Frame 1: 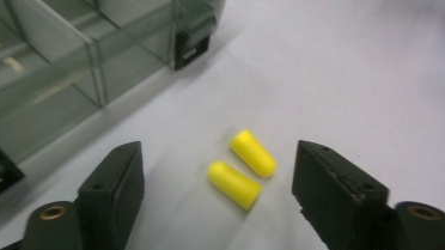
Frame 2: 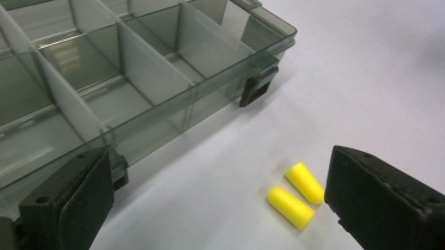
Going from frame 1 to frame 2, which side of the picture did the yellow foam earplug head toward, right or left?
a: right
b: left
a
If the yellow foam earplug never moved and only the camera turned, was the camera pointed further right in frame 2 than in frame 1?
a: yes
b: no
b
